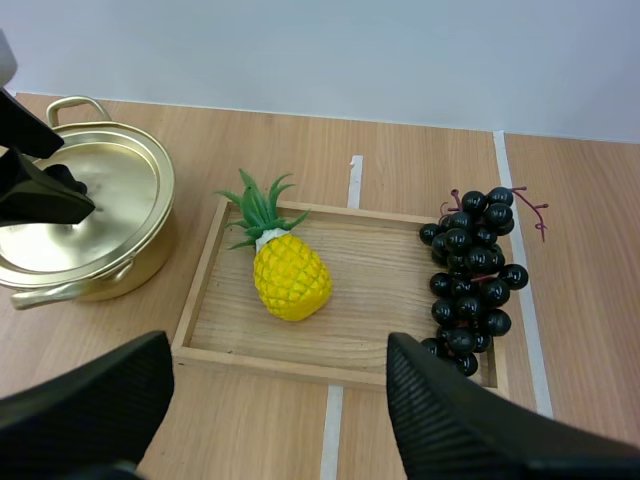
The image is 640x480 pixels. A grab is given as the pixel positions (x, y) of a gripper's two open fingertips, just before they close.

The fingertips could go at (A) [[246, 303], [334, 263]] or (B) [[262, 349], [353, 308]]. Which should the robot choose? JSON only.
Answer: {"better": "A", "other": "slips"}

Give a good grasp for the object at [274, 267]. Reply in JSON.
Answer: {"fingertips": [[241, 267], [310, 241]]}

